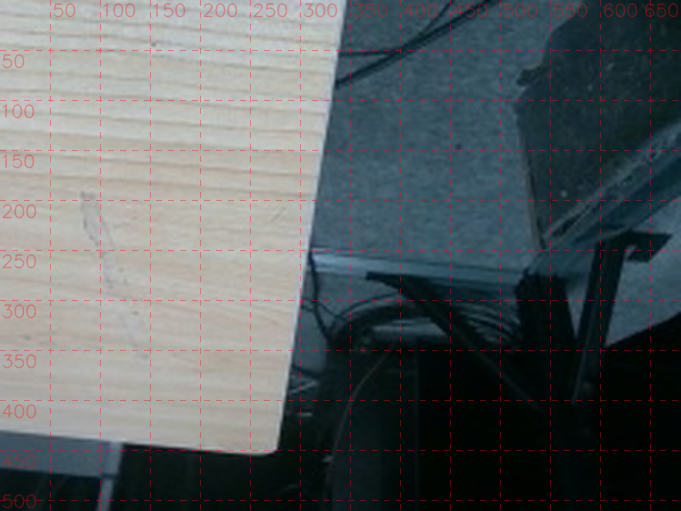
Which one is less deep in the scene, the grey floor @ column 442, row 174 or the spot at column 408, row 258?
the grey floor @ column 442, row 174

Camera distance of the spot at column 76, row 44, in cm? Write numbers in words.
sixteen centimetres

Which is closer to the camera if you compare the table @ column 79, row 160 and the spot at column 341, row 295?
the table @ column 79, row 160

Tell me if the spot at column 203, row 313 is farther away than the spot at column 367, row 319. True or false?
false

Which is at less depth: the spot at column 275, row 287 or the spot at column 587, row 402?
the spot at column 275, row 287

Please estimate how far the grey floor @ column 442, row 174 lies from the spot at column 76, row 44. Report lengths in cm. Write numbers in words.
one hundred eight centimetres

